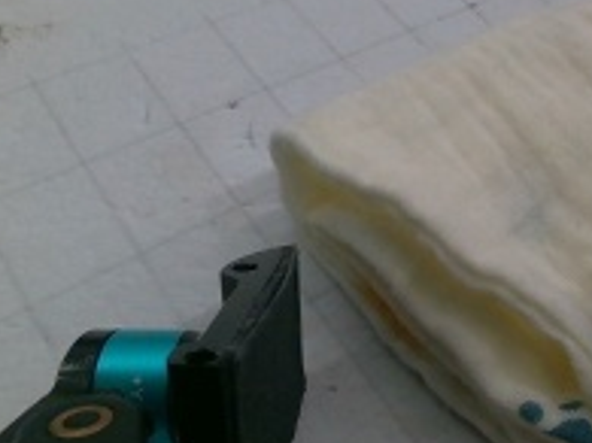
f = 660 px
> Need depth of the cloth at pixel column 547, row 301 from the camera. Tell me briefly.
About 8.2 cm from the camera.
> Is the spot at pixel column 135, row 356 further away from the camera than the spot at pixel column 217, row 34?
nope
> Need depth of the spot at pixel column 256, row 323 from the camera. Answer in a sentence.
That's 7.4 cm.
